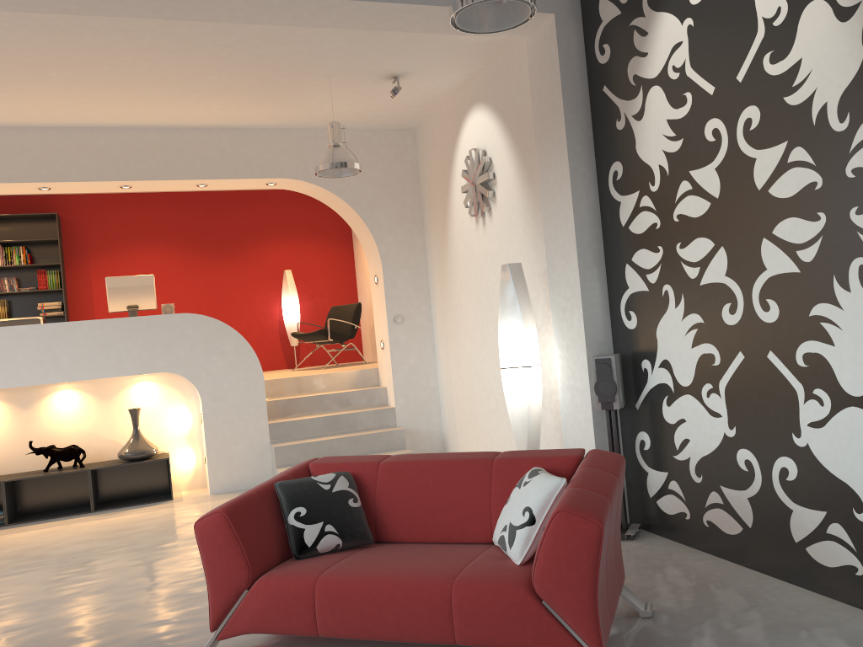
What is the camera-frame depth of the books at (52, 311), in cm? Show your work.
Opposite edges: (38, 312), (63, 311)
Real span parallel to the image plane ≈ 30.8 cm
Span in the image = √((63 - 38)² + (312 - 311)²) = 25 px
Focal length ≈ 750 px
Distance from the camera = focal length · real span / span in the image = 750 · 30.8 / 25 = 924.0 cm
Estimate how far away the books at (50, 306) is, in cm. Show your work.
Opposite edges: (37, 306), (62, 305)
Real span parallel to the image plane ≈ 30.6 cm
Span in the image = √((62 - 37)² + (306 - 305)²) = 25 px
Distance from the camera = focal length · real span / span in the image = 750 · 30.6 / 25 = 918.0 cm
